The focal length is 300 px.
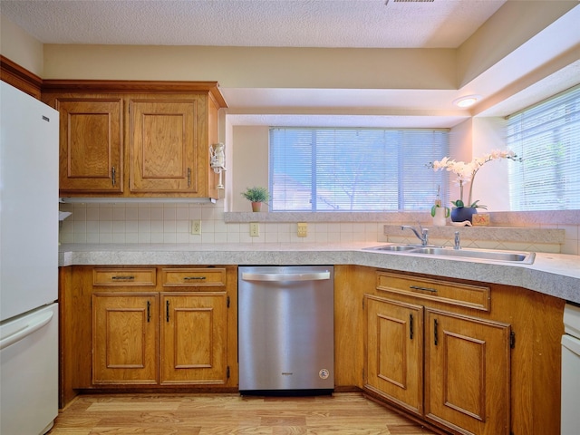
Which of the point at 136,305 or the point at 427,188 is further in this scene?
the point at 427,188

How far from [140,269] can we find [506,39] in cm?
252

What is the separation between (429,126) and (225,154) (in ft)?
6.00

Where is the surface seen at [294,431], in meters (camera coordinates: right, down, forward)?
(0.03, 1.12, 1.57)

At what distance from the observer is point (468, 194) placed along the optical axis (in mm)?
2488

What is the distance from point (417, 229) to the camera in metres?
2.24

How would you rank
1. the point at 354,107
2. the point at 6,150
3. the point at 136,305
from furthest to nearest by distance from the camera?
the point at 354,107 > the point at 136,305 > the point at 6,150

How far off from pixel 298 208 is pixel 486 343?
1.72 meters

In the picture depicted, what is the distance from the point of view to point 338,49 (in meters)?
2.13

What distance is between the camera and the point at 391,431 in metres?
1.57

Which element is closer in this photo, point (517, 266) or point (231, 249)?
point (517, 266)

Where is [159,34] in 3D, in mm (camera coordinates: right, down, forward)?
(-873, -1217, 1989)

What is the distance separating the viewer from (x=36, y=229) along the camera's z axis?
1.40m

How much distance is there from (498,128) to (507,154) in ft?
1.35

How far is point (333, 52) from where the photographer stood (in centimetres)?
212

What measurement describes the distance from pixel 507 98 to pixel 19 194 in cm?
291

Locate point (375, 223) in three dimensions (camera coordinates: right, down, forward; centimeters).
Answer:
(72, 5, 250)

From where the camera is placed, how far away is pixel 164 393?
6.17 feet

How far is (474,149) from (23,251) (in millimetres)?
3012

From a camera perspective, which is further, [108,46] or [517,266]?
[108,46]

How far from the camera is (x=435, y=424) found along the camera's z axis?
5.01 feet

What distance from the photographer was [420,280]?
1.57 m

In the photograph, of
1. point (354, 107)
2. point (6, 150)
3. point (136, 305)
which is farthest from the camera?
point (354, 107)
